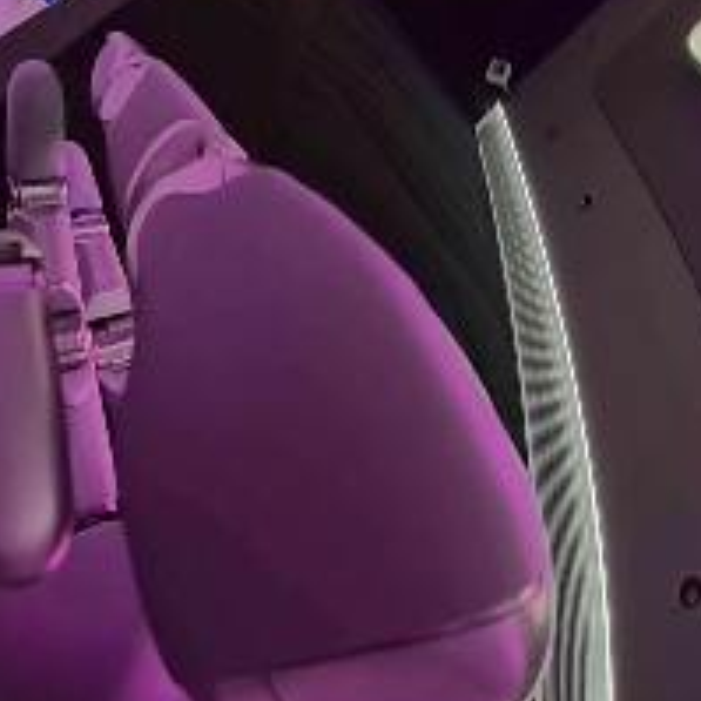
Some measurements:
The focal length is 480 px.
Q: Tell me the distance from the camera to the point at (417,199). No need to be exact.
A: approximately 6 ft
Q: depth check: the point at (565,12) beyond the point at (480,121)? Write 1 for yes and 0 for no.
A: 0
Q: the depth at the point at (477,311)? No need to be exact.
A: approximately 7 ft
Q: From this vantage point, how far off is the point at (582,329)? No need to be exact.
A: approximately 7 ft
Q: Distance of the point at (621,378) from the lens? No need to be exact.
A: approximately 7 ft
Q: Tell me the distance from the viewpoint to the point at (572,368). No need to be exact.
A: approximately 7 ft
